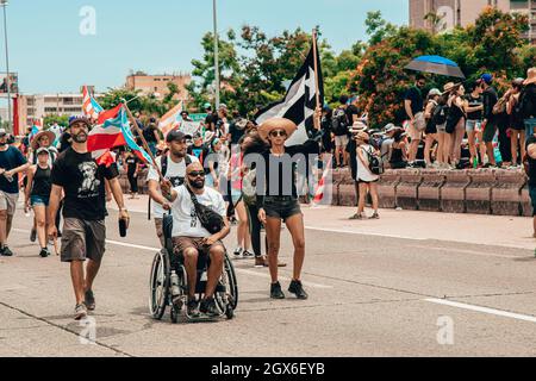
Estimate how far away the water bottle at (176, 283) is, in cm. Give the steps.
Endpoints: (172, 270), (176, 296)
Real span: about 23.8 cm
Span in the image = sqrt((176 - 172)^2 + (296 - 270)^2) = 26 px
Focal length: about 1140 px
Distance = focal length * real span / span in the image = 1140 * 23.8 / 26 = 1043.5 cm
